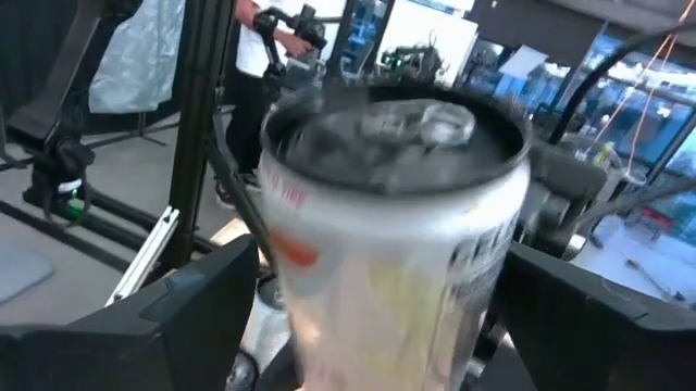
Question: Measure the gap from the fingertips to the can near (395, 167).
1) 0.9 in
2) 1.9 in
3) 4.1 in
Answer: 2)

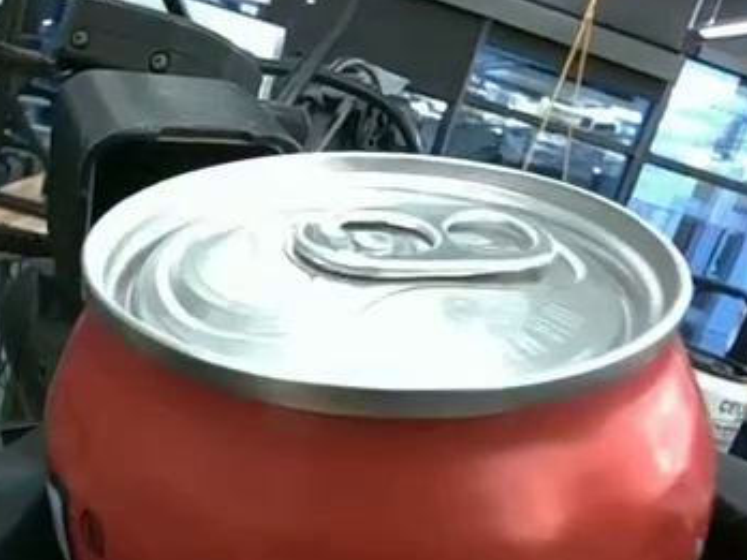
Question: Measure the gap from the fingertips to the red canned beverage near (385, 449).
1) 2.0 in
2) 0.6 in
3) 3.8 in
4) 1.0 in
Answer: 1)

